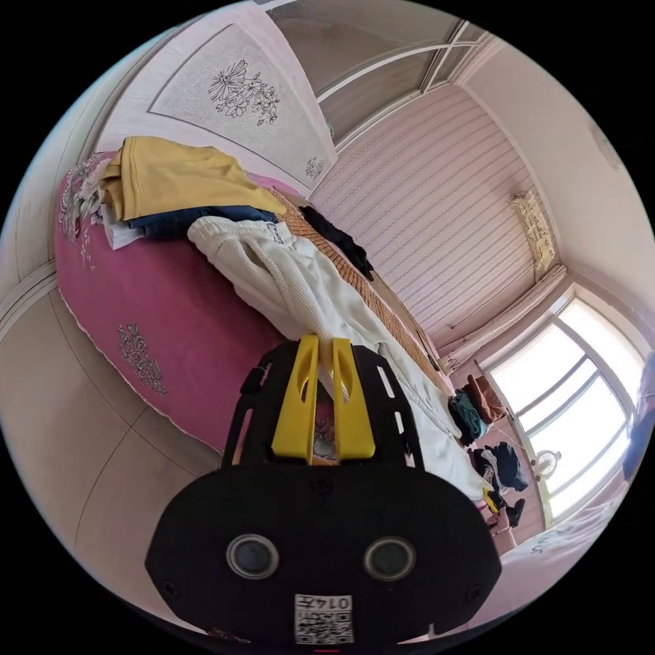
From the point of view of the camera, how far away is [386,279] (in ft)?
7.35

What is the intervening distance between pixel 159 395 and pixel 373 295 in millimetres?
1042

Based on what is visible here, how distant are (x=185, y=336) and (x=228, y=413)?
0.395ft

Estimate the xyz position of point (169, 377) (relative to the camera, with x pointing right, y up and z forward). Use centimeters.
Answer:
(-23.8, -6.5, 22.4)

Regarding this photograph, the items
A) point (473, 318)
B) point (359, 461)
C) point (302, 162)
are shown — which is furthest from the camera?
point (473, 318)

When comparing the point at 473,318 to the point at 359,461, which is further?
the point at 473,318

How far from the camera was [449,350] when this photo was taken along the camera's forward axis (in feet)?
8.05

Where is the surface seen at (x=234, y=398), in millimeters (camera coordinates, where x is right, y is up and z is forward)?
(-120, -81, 220)

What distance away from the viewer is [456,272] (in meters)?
2.02

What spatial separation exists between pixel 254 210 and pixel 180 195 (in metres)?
0.14

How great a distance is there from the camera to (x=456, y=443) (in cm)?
59.2

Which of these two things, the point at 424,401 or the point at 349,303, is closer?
the point at 349,303

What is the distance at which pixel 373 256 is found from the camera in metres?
2.11

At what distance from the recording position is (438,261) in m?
2.01

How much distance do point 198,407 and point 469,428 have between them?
3.805 feet

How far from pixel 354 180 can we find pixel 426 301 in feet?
5.60

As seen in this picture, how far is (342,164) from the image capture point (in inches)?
62.15

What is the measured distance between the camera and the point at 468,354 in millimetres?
2266

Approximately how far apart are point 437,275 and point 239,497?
258.9cm

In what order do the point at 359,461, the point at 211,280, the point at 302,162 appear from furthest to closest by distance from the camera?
the point at 302,162, the point at 211,280, the point at 359,461

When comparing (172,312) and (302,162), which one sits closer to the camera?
(172,312)

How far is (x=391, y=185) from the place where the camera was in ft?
5.37

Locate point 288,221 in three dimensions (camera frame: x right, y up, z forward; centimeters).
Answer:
(-16.3, 46.5, 70.2)
